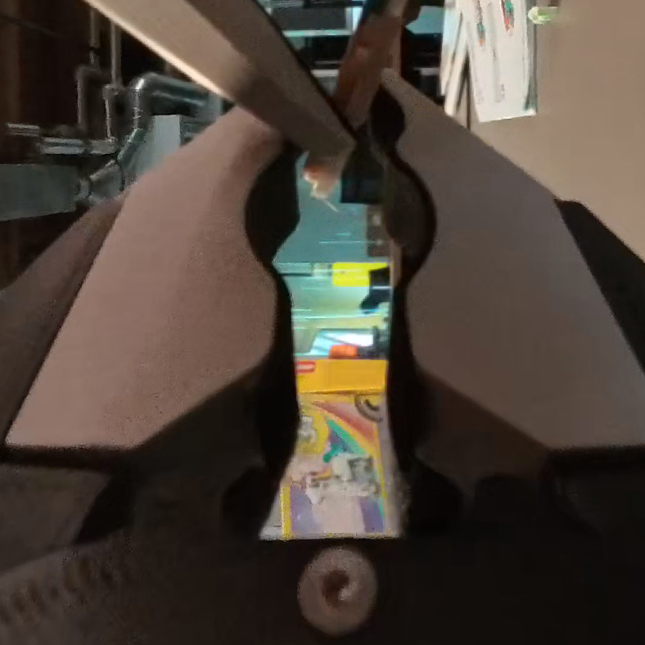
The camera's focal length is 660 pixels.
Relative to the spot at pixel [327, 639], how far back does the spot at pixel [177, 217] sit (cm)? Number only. 3.6
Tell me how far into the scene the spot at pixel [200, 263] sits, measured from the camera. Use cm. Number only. 8.6
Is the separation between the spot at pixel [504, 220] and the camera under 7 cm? no
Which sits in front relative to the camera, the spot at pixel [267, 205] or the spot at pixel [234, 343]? spot at pixel [234, 343]
